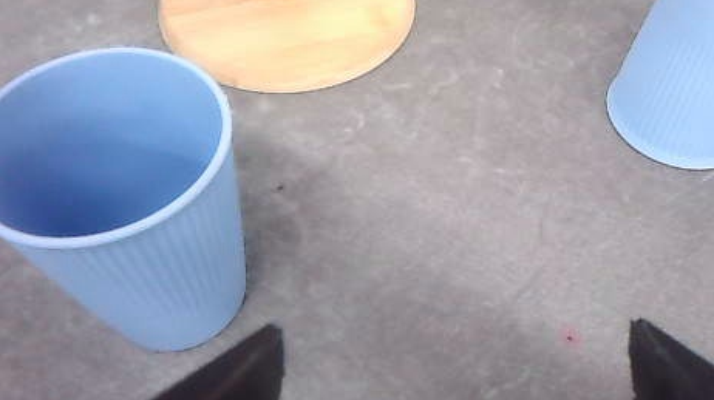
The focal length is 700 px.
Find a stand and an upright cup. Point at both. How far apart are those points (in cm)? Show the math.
Stand: pixel (286, 3), depth ≈ 41.2 cm
Upright cup: pixel (112, 198), depth ≈ 28.8 cm
Gap across the image ≈ 11.9 cm
Depth gap = 41.2 - 28.8 = 12.4 cm
Total distance = sqrt(gap across the image^2 + depth gap^2) = sqrt(11.9^2 + 12.4^2) = 17.2 cm
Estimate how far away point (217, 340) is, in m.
0.301
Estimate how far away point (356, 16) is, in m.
0.412
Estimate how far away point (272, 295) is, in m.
0.315
